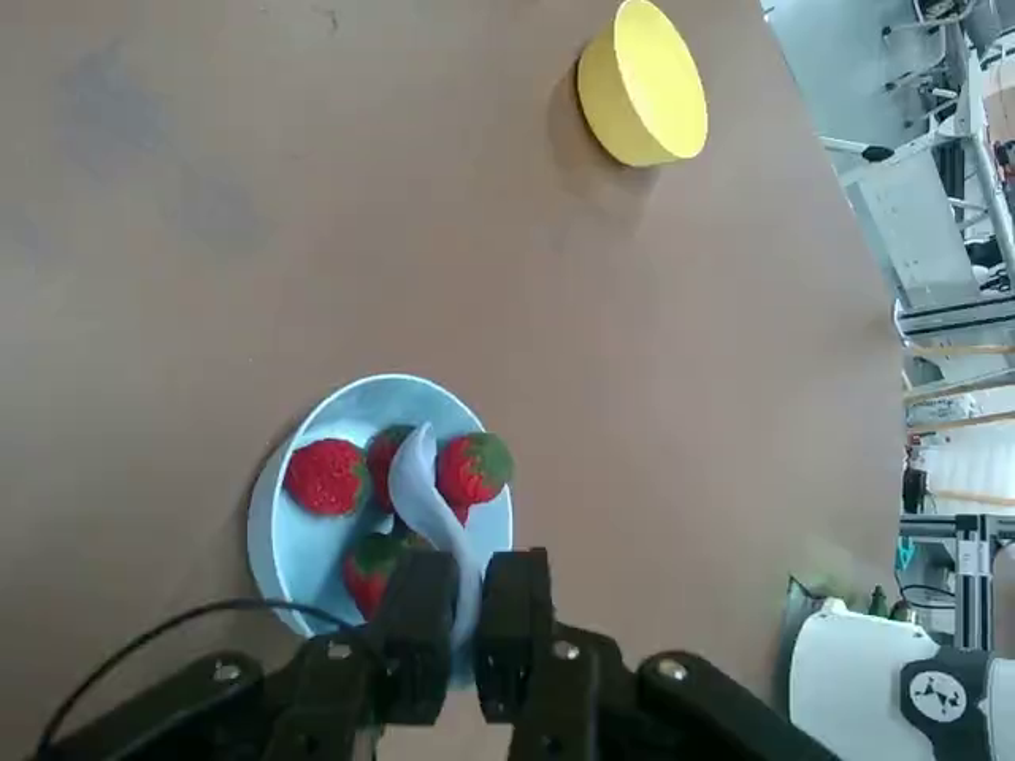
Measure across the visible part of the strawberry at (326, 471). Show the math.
True size ≈ 3.1 cm
Edge pixels: (326, 439), (326, 516)
Size in the image = 516 - 439 = 77 px
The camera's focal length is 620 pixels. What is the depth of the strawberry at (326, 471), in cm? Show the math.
Distance from the camera = focal length * true size / size in the image = 620 * 3.1 / 77 = 25.0 cm
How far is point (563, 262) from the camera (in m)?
0.413
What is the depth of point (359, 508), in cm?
26.0
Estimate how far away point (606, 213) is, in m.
0.457
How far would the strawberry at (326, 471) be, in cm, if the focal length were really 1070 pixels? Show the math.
Distance from the camera = focal length * true size / size in the image = 1070 * 3.1 / 77 = 43.1 cm
